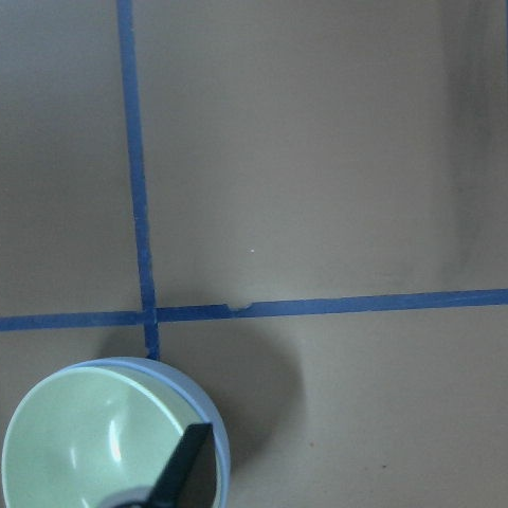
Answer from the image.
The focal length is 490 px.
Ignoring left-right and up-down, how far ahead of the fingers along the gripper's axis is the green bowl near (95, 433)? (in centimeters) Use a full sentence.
Along the gripper's pointing direction, the green bowl near (95, 433) lies ahead of the fingertips by 15.7 centimeters.
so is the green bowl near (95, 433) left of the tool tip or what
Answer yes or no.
Yes.
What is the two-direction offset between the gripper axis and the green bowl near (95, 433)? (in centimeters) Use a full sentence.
The gripper should go 16.4 centimeters to the left and 7.9 centimeters down.
